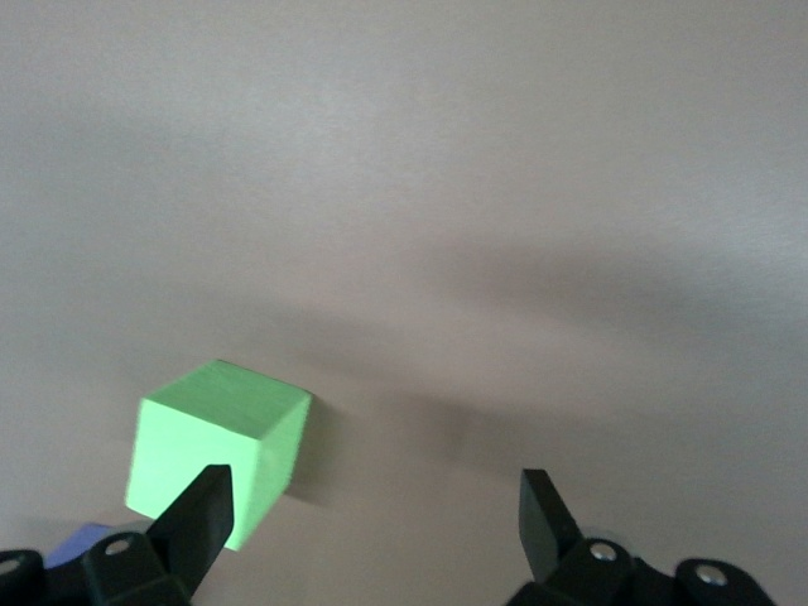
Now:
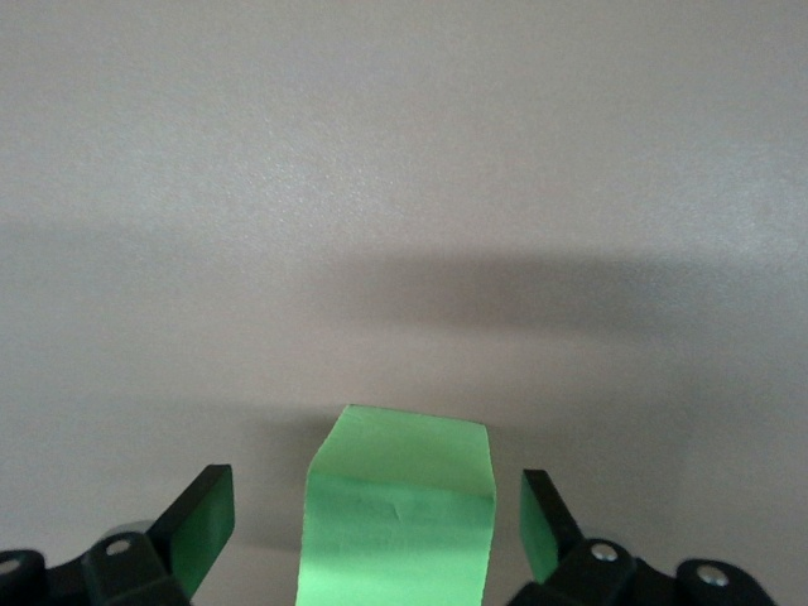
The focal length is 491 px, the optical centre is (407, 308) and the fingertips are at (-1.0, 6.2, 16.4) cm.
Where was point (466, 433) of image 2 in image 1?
[286, 397]
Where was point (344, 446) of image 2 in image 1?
[182, 387]
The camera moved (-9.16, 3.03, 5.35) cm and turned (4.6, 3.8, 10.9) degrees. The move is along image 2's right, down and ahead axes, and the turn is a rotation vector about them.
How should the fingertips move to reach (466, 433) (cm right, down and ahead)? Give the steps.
Same point in image 1: (286, 397)
Lens distortion: small
Without the rotation = (286, 397) rotated by (-4.6, -3.8, -10.9) degrees = (272, 466)
Parallax in x = 272 - 466 = -194 px
Pixels from centre = 272 - 407 = -135 px
Depth = (focal length · move right - pixels from centre · move ahead) / parallax = (491 · (-9.16) - (-135) · 5.35) / (-194) = (-4497.56 - (-722.25)) / (-194) = -3775.31 / (-194) = 19.5 cm
Right of the camera = (x - centre x) · depth / focal length = (466 - 407) · 19.5 / 491 = 2.3 cm
Down from the camera = (y - centre y) · depth / focal length = (433 - 308) · 19.5 / 491 = 5.0 cm
Offset = (right, down, depth) - fingertips = (2.3, 5.0, 19.5) - (-1.0, 6.2, 16.4) = (3.3, -1.2, 3.1) cm
Would the fingertips close on that exact spot? no
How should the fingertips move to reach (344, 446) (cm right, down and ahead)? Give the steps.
Same point in image 1: (182, 387)
Lens distortion: small
Without the rotation = (182, 387) rotated by (-4.6, -3.8, -10.9) degrees = (161, 478)
Parallax in x = 161 - 344 = -183 px
Pixels from centre = 161 - 407 = -246 px
Depth = (focal length · move right - pixels from centre · move ahead) / parallax = (491 · (-9.16) - (-246) · 5.35) / (-183) = (-4497.56 - (-1316.1)) / (-183) = -3181.46 / (-183) = 17.4 cm
Right of the camera = (x - centre x) · depth / focal length = (344 - 407) · 17.4 / 491 = -2.2 cm
Down from the camera = (y - centre y) · depth / focal length = (446 - 308) · 17.4 / 491 = 4.9 cm
Offset = (right, down, depth) - fingertips = (-2.2, 4.9, 17.4) - (-1.0, 6.2, 16.4) = (-1.2, -1.3, 1.0) cm
Would the fingertips close on that exact spot? maybe
